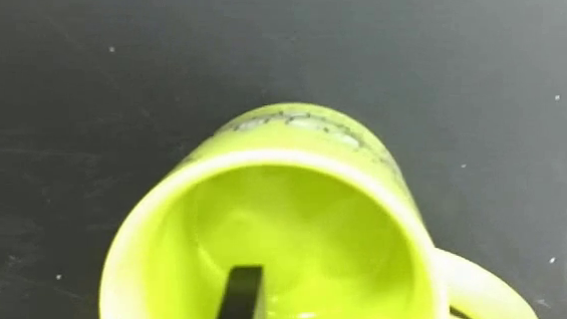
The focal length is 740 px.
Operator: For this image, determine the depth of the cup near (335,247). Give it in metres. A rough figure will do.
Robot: The camera is separated from the cup near (335,247) by 0.25 m.
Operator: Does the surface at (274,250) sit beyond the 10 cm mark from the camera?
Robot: yes
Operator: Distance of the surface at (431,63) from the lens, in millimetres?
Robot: Measured from the camera, the surface at (431,63) is 257 mm away.
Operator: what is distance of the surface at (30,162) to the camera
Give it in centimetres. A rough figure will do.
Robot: The surface at (30,162) has a depth from the camera of 28 cm.
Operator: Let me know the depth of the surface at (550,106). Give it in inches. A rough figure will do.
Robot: The camera is separated from the surface at (550,106) by 10 in.
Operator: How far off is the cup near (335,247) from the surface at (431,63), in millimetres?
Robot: The real-world distance between the surface at (431,63) and the cup near (335,247) is approximately 72 mm.
